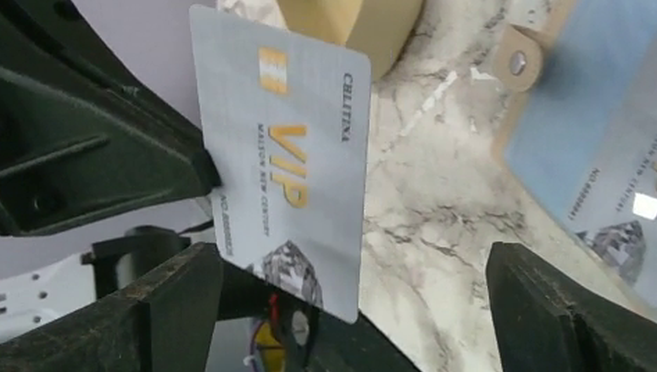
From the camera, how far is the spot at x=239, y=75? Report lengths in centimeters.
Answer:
Approximately 15.4 cm.
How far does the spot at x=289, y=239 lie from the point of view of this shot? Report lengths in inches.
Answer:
It's roughly 6.9 in from the lens.
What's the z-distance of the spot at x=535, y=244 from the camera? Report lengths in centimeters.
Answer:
26.7 cm, roughly.
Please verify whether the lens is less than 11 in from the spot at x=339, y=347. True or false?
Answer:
False.
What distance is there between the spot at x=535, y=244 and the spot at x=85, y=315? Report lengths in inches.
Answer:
approx 8.4 in
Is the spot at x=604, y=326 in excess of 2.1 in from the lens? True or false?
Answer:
True.
